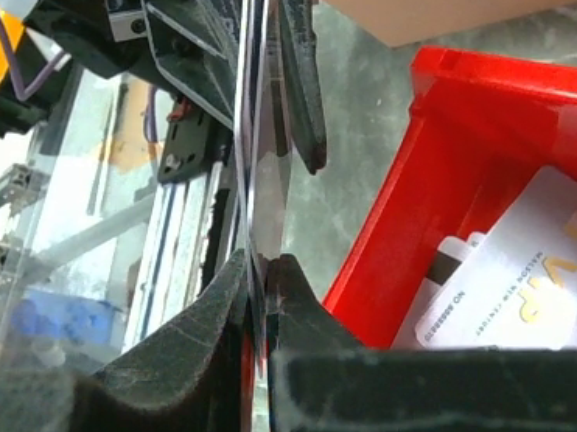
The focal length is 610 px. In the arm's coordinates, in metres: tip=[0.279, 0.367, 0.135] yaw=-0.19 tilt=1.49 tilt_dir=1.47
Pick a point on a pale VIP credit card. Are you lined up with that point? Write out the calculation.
Pale VIP credit card: at (515, 296)
Going straight down, the gripper lands at: (520, 352)
Offset right in the picture ~ 0.004 m
Offset up in the picture ~ 0.020 m
Picture right, in the arm's axes = (cos(yaw), sin(yaw)) = (cos(-0.19), sin(-0.19)) = (0.982, -0.189)
Picture up, in the arm's axes = (-sin(yaw), cos(yaw)) = (0.189, 0.982)
Move = offset right * picture right + offset up * picture up = 0.004 * (0.982, -0.189) + 0.020 * (0.189, 0.982) = (0.008, 0.019) m
Target = tip + move = (0.279, 0.367) + (0.008, 0.019) = (0.287, 0.386) m
Length of the move = sqrt(0.008**2 + 0.019**2) = 0.021 m
Lined up (within 0.02 m)? 0.021 >= 0.02, so no
